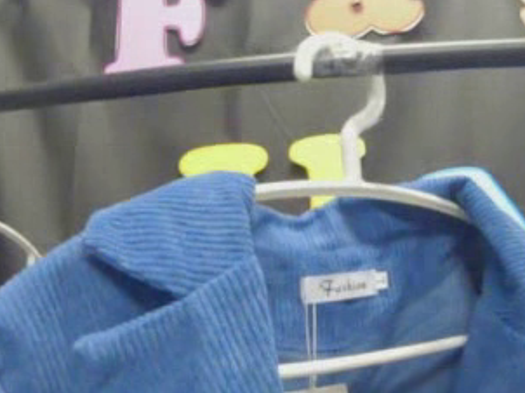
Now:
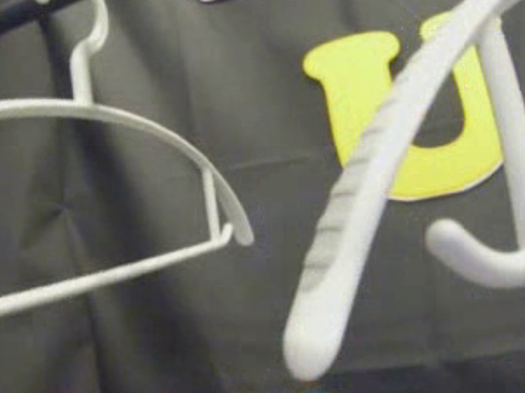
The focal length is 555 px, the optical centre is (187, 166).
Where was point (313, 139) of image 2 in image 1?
hidden
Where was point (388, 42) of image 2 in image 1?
[258, 156]
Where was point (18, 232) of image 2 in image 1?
out of view
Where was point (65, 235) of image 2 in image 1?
out of view
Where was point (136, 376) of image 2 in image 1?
out of view
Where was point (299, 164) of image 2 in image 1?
hidden
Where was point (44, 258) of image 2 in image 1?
out of view
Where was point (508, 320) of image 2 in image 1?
out of view
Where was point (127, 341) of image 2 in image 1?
out of view
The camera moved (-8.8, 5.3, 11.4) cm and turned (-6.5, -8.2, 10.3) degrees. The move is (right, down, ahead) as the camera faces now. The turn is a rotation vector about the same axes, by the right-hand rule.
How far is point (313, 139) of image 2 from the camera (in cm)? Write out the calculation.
Match in image 1: hidden, so can't triangulate
Depth ≈ 87.5 cm
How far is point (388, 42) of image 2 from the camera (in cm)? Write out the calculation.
Match in image 1: (258, 156)
Lens distortion: too large to triangulate
Depth ≈ 83.5 cm
